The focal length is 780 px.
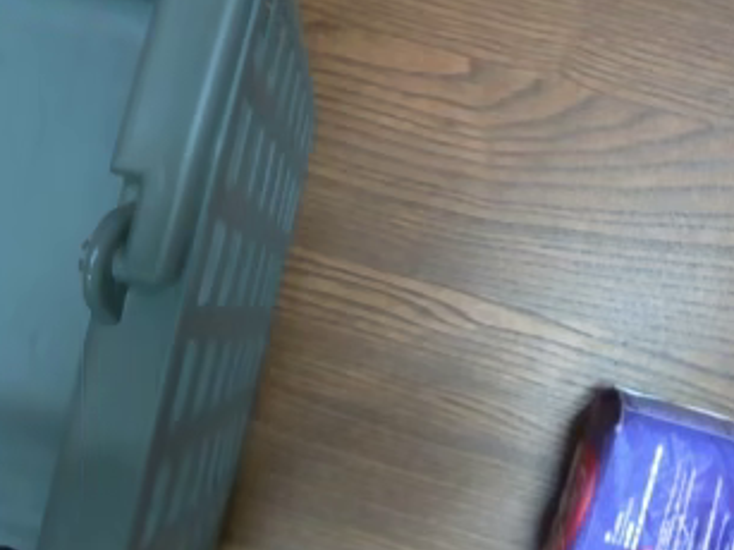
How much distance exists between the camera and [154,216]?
144mm

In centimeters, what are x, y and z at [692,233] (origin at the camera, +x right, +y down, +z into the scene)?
(17.2, -2.2, 39.9)

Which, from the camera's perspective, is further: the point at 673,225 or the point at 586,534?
the point at 673,225

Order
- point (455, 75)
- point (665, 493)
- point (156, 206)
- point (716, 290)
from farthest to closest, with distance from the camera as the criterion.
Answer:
point (455, 75)
point (716, 290)
point (665, 493)
point (156, 206)

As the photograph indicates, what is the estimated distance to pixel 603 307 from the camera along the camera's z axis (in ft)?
1.314

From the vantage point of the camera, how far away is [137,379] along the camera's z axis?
0.482 ft

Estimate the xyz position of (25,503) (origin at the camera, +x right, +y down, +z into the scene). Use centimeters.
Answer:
(-18.1, 12.2, 41.9)

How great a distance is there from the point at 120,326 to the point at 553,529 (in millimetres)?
285

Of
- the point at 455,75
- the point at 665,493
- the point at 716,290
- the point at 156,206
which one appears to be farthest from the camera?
the point at 455,75

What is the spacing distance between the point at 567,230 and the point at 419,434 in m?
0.133

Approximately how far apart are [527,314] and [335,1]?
0.199 meters

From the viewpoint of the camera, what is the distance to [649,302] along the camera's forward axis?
0.398 meters

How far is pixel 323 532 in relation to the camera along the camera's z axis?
0.406 meters

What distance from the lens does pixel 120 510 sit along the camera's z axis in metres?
0.143

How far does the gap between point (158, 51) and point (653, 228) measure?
31.8 centimetres

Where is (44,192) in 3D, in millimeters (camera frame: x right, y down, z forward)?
(-172, -44, 432)

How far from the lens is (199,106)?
146 millimetres

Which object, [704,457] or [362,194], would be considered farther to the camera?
[362,194]

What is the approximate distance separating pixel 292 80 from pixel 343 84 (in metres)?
0.114

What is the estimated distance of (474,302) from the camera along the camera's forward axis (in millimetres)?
408

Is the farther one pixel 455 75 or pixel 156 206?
pixel 455 75

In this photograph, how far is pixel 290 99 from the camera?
1.047ft

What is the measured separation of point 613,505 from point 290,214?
205 mm
